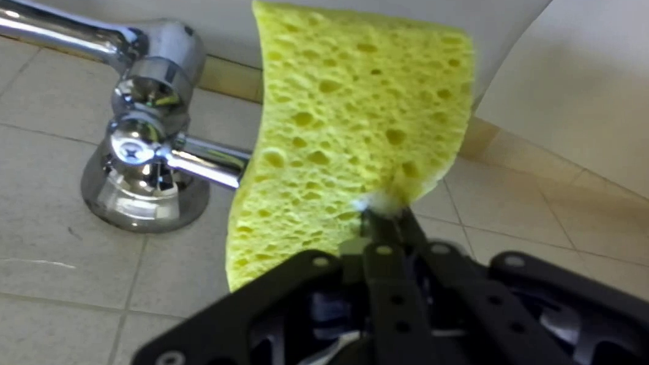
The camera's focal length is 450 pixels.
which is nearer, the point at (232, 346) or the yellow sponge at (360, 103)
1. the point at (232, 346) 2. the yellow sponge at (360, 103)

1

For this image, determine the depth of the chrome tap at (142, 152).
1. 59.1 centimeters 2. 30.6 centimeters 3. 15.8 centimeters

3

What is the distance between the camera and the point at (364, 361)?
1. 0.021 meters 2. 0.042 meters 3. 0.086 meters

3

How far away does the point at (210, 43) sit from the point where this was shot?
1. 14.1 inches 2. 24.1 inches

1

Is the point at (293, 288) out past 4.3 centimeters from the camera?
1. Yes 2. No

1

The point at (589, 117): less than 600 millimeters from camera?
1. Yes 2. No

1

